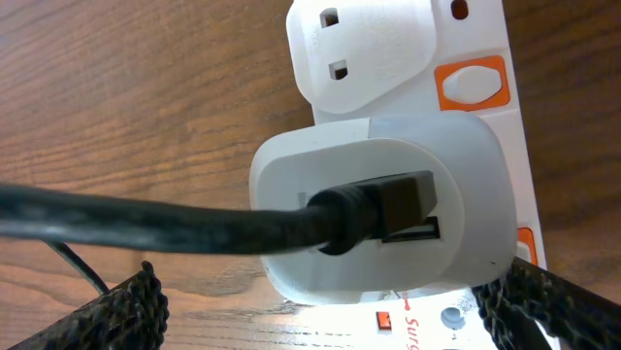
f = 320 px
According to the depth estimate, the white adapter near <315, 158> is 3.1 inches from the camera.
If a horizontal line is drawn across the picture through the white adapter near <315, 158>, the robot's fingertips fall below it.
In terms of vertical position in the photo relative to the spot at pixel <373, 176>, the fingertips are further down.
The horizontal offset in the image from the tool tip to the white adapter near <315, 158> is 0.1 inches to the right.
